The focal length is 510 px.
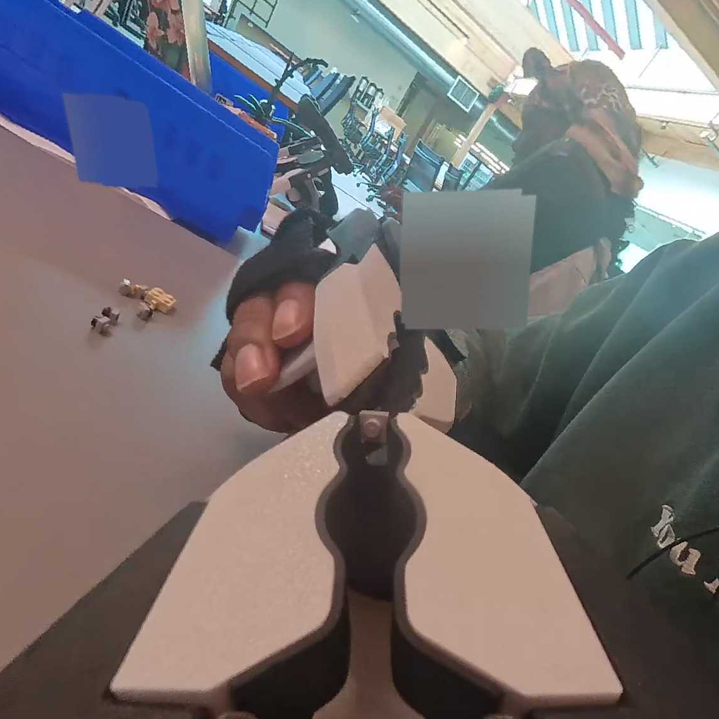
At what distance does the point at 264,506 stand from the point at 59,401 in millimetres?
201

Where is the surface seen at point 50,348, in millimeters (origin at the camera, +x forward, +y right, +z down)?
(278, -161, -1)

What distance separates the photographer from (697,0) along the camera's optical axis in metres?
4.437

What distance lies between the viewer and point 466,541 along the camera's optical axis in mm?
81

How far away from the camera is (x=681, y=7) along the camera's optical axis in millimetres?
4447

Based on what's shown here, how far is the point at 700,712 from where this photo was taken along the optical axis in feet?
0.173

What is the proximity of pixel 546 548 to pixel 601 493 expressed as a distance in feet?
0.707

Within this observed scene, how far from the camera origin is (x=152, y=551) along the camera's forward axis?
0.080 metres

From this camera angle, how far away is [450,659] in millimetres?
60

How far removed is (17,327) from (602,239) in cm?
28.6

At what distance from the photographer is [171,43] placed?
945 millimetres

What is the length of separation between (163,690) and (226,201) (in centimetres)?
56.3

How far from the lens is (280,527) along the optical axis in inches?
3.34

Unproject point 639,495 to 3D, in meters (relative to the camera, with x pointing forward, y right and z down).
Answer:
(0.249, 0.145, 0.073)

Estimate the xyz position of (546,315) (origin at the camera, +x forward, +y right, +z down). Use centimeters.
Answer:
(41.9, 15.2, -2.8)

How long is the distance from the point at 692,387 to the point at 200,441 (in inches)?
10.41

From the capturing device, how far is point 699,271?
32.3 cm
